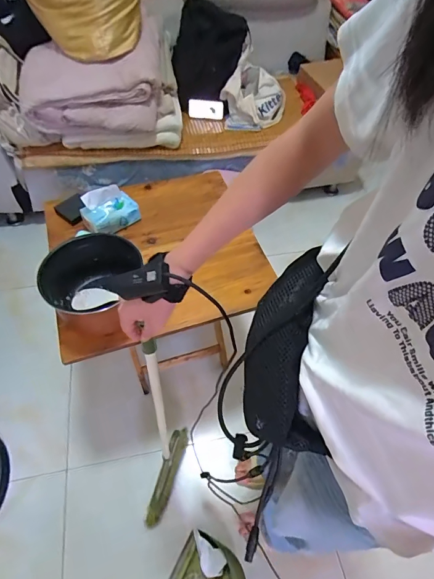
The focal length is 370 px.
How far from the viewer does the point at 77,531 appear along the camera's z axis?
1150 mm

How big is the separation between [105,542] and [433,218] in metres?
1.342

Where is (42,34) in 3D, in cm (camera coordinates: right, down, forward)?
(-80.1, -117.8, 175.2)

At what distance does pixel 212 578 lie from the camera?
1043mm

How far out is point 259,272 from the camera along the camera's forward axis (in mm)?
1027

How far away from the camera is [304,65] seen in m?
1.971

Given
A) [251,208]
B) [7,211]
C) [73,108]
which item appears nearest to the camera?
[251,208]

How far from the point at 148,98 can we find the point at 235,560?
1.697 meters

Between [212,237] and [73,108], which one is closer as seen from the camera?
[212,237]

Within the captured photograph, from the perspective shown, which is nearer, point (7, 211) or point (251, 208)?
point (251, 208)

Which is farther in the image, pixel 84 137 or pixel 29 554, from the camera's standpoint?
pixel 84 137

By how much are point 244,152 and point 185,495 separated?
144.5 cm

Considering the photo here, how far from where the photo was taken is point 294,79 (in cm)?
201.1

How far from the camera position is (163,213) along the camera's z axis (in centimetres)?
117.9

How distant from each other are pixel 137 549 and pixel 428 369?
124.4cm

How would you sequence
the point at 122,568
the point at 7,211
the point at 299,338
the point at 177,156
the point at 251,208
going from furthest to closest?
1. the point at 7,211
2. the point at 177,156
3. the point at 122,568
4. the point at 251,208
5. the point at 299,338

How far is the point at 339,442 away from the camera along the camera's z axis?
1.099 ft

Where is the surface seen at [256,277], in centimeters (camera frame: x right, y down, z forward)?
(11.2, -3.4, 102.1)

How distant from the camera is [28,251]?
1879 millimetres

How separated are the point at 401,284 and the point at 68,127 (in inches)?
67.21

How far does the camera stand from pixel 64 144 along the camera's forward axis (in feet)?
5.431

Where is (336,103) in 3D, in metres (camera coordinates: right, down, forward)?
(0.104, -0.159, 0.314)

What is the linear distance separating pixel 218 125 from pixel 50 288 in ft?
4.293
